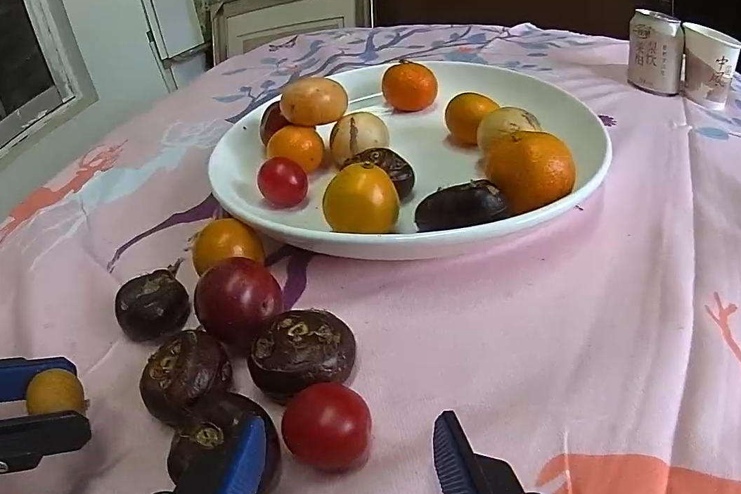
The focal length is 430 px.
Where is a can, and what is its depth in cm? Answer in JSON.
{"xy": [654, 34], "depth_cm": 29.1}
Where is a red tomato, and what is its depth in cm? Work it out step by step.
Location: (326, 422)
Edge pixels: (282, 420), (370, 432)
Size in the image = sqrt((370 - 282)**2 + (432 - 420)**2) = 89 px
Real size ~ 2.9 cm
Distance from the camera = focal length * real size / size in the image = 430 * 2.9 / 89 = 14.0 cm
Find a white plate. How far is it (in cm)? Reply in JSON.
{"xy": [439, 165], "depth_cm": 25.9}
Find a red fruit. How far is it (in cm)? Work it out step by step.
Location: (236, 292)
Edge pixels: (207, 331), (265, 267)
Size in the image = sqrt((265 - 207)**2 + (331 - 267)**2) = 86 px
Real size ~ 3.6 cm
Distance from the camera = focal length * real size / size in the image = 430 * 3.6 / 86 = 18.0 cm
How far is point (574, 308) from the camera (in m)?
0.17
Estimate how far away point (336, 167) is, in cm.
27.0
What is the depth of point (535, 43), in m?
0.46
